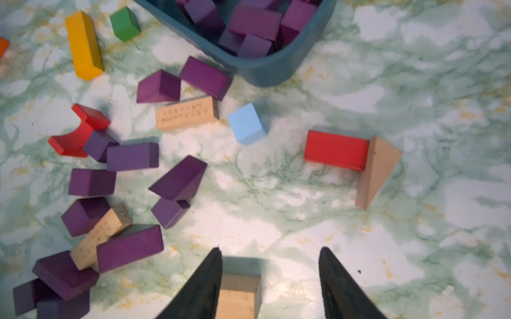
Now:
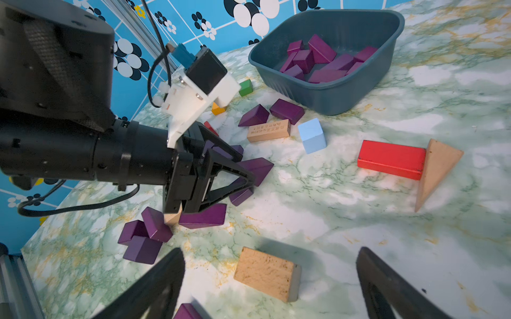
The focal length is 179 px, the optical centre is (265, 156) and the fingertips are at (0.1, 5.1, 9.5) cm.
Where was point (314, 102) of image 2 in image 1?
[244, 74]
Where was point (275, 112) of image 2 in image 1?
[188, 81]
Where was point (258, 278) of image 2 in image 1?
[221, 315]
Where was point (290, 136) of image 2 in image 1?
[220, 120]
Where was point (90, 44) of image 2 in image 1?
out of view
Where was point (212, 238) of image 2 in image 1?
[155, 267]
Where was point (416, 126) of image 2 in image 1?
[359, 103]
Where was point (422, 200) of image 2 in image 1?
[368, 201]
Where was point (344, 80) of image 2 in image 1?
[281, 56]
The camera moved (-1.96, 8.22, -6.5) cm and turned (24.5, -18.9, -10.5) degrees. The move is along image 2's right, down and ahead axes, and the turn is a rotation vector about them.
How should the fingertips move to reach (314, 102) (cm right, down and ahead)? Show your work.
In image 1: (244, 74)
Lens distortion: small
Corrected for the turn = (244, 74) rotated by (-24.5, 18.9, 10.5) degrees = (311, 158)
Parallax in y = 158 − 102 = 56 px
Pixels from centre = 158 − 156 = 2 px
Depth = (focal length × move down − pixels from centre × move ahead) / parallax = (179 × 8.22 − 2 × (-6.5)) / 56 = (1471.38 − (-13)) / 56 = 1484.38 / 56 = 26.5 cm
Right of the camera ≈ 7.3 cm
Down from the camera ≈ -7.4 cm
Offset = (right, down, depth) − fingertips = (7.3, -7.4, 26.5) − (0.1, 5.1, 9.5) = (7.2, -12.5, 17.0) cm
Between the fingers? no
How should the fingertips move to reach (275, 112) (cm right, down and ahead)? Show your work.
In image 1: (188, 81)
Lens distortion: small
Corrected for the turn = (188, 81) rotated by (-24.5, 18.9, 10.5) degrees = (261, 158)
Parallax in y = 158 − 112 = 46 px
Pixels from centre = 158 − 156 = 2 px
Depth = (focal length × move down − pixels from centre × move ahead) / parallax = (179 × 8.22 − 2 × (-6.5)) / 46 = (1471.38 − (-13)) / 46 = 1484.38 / 46 = 32.3 cm
Right of the camera ≈ 1.7 cm
Down from the camera ≈ -7.4 cm
Offset = (right, down, depth) − fingertips = (1.7, -7.4, 32.3) − (0.1, 5.1, 9.5) = (1.6, -12.5, 22.8) cm
Between the fingers? no
